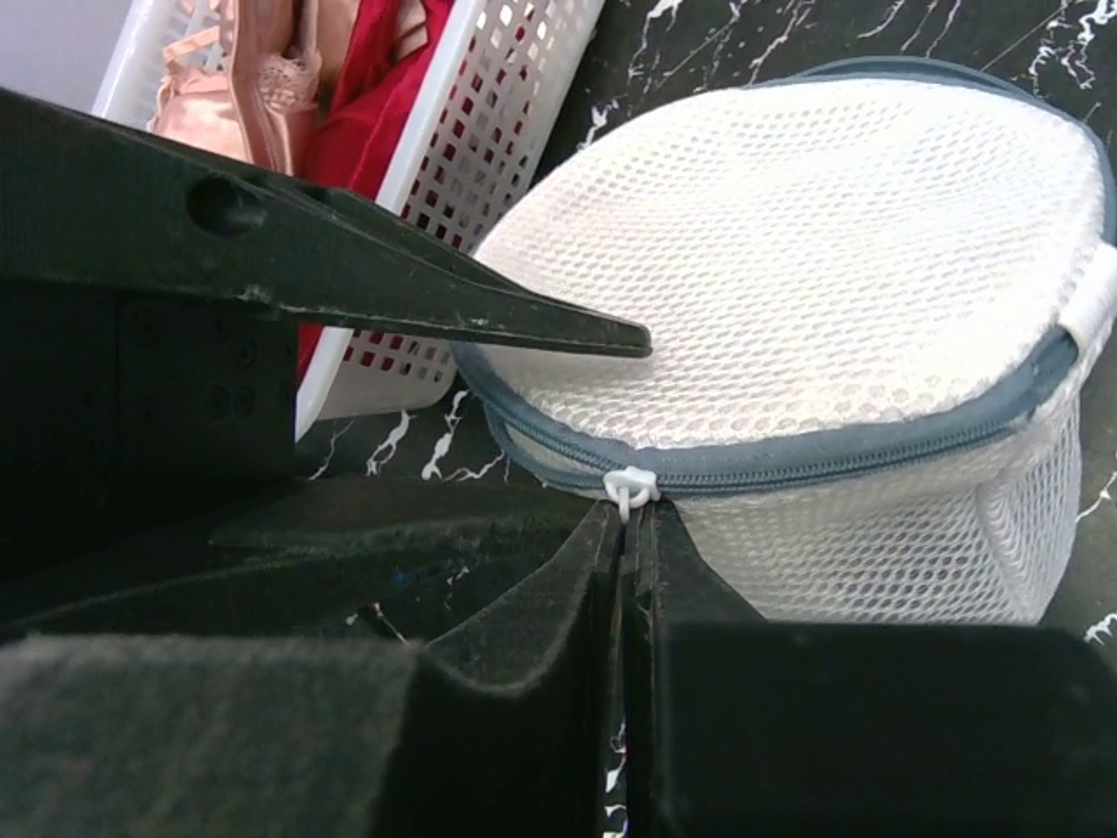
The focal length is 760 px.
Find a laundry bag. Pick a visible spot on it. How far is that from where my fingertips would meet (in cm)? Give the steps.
Where the fingertips would meet: at (627, 514), depth ≈ 14.9 cm
Laundry bag: at (845, 222), depth ≈ 15.8 cm
Ahead = object depth − fingertip depth = 15.8 − 14.9 = 0.9 cm
Right of the fingertips ≈ 4.5 cm
Down from the fingertips ≈ -6.0 cm
Total distance = √(ahead² + right² + down²) = √(0.9² + 4.5² + (-6.0)²) = 7.6 cm
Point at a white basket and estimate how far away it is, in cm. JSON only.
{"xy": [512, 44], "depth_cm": 32.7}
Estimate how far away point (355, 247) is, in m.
0.117
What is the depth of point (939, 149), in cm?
16.2
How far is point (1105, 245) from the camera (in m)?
0.144
